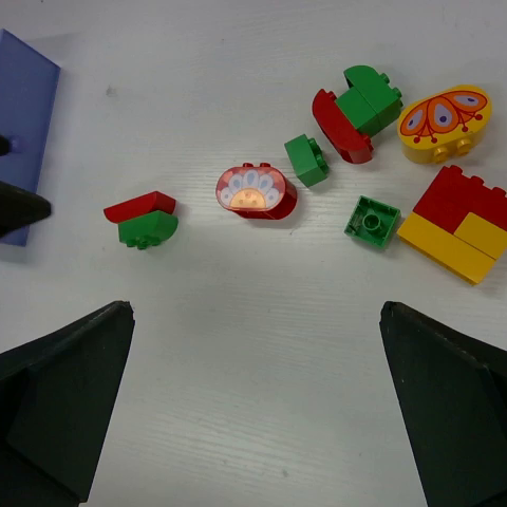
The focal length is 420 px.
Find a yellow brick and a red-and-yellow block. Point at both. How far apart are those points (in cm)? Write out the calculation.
Yellow brick: pixel (428, 238), depth ≈ 28.5 cm
Red-and-yellow block: pixel (446, 227), depth ≈ 28.1 cm
Offset in the image plane ≈ 1.3 cm
Depth offset = 28.5 - 28.1 = 0.4 cm
Distance = √(offset in the image plane² + depth offset²) = √(1.3² + 0.4²) = 1.4 cm
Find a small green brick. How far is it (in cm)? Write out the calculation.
Location: (144, 231)
Edge pixels: (119, 240), (178, 221)
Apparent span = √((178 - 119)² + (240 - 221)²) = 62 px
Physical span ≈ 5.6 cm
Depth = focal length × physical span / apparent span = 420 × 5.6 / 62 = 37.9 cm
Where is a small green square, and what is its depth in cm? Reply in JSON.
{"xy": [374, 219], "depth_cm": 31.8}
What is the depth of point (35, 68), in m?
0.467
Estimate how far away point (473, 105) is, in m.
0.285
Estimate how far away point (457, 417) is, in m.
0.091
